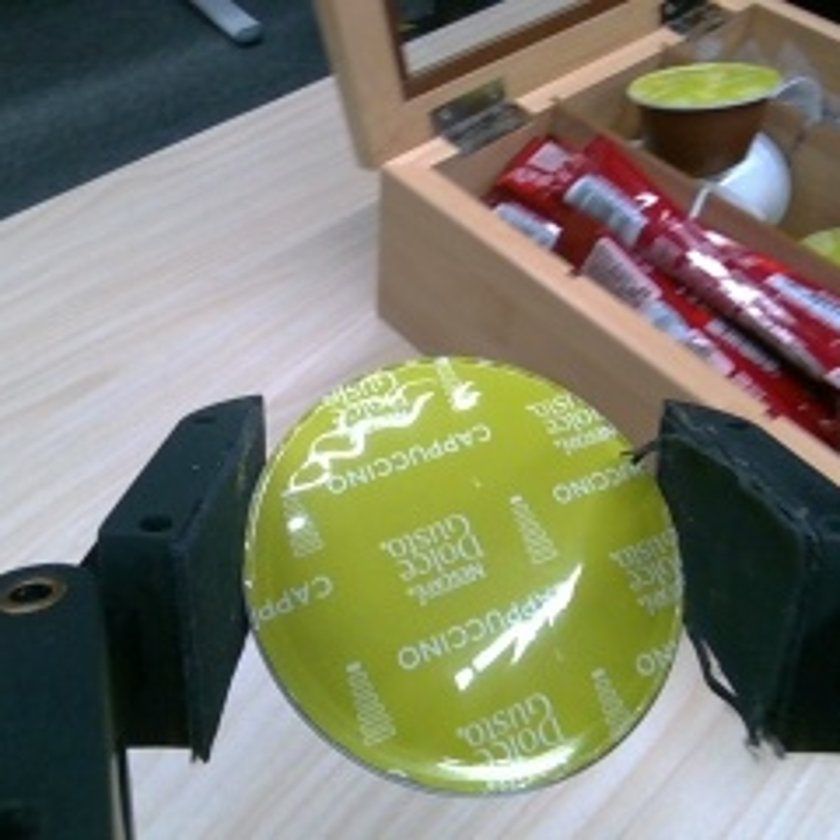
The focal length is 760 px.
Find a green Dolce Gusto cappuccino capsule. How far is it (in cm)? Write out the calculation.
Location: (463, 568)
Edge pixels: (246, 575), (680, 575)
Apparent size = 680 - 246 = 434 px
Actual size: about 4.9 cm
Distance from the camera = focal length * actual size / apparent size = 760 * 4.9 / 434 = 8.6 cm
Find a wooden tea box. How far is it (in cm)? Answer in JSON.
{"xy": [519, 75], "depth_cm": 28.8}
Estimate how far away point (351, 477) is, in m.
0.090
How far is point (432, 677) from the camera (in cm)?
8.0
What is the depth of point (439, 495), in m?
0.089
